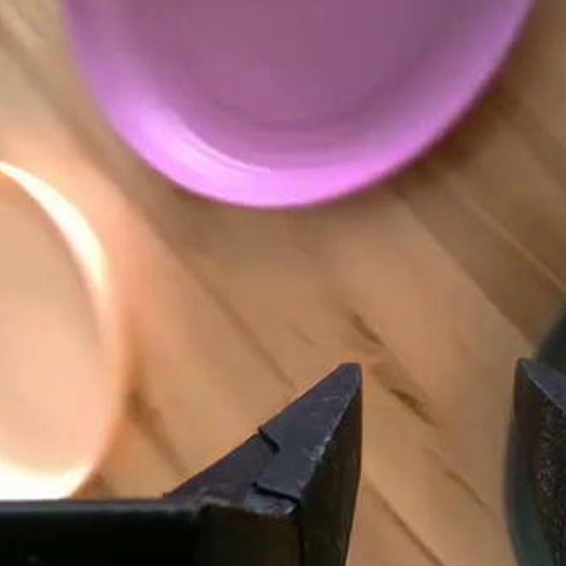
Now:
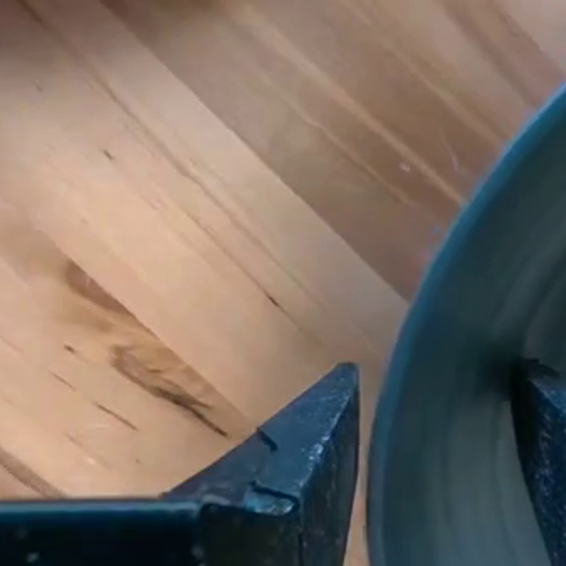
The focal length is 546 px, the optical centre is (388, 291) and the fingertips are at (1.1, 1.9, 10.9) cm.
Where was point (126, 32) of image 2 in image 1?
[401, 204]
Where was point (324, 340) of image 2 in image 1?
[491, 369]
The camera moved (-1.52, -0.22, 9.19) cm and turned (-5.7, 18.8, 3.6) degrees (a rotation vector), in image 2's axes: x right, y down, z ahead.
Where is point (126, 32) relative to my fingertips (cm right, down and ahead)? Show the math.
Match in image 1: (401, 204)
Lens distortion: small
With the camera's turn undone = (401, 204) rotated by (5.7, -18.8, -3.6) degrees = (207, 146)
Shift in y = 146 - 32 = 114 px
Pixels from centre = 146 - 291 = -145 px
Depth = (focal length × move down - pixels from centre × move ahead) / shift = (546 × (-0.22) - (-145) × 9.19) / 114 = (-120.12 - (-1332.55)) / 114 = 1212.43 / 114 = 10.6 cm
Right of the camera = (x - centre x) × depth / focal length = (126 - 388) × 10.6 / 546 = -5.1 cm
Down from the camera = (y - centre y) × depth / focal length = (32 - 291) × 10.6 / 546 = -5.0 cm
From the fingertips = (right, down, depth) - fingertips = (-5.1, -5.0, 10.6) - (1.1, 1.9, 10.9) = (-6.2, -6.9, -0.3) cm
If I closed now, would that point be between the fingertips? no
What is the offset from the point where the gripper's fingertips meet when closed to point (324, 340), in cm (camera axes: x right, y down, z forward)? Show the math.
Match in image 1: (491, 369)
Lens distortion: small
With the camera's turn undone = (491, 369) rotated by (5.7, -18.8, -3.6) degrees = (313, 312)
Shift in y = 312 - 340 = -28 px
Pixels from centre = 312 - 291 = 21 px
Depth = (focal length × move down - pixels from centre × move ahead) / shift = (546 × (-0.22) - 21 × 9.19) / (-28) = (-120.12 - 192.99) / (-28) = -313.11 / (-28) = 11.2 cm
Right of the camera = (x - centre x) × depth / focal length = (324 - 388) × 11.2 / 546 = -1.3 cm
Down from the camera = (y - centre y) × depth / focal length = (340 - 291) × 11.2 / 546 = 1.0 cm
From the fingertips = (right, down, depth) - fingertips = (-1.3, 1.0, 11.2) - (1.1, 1.9, 10.9) = (-2.4, -0.9, 0.3) cm
If I closed now, would that point be between the fingertips? maybe
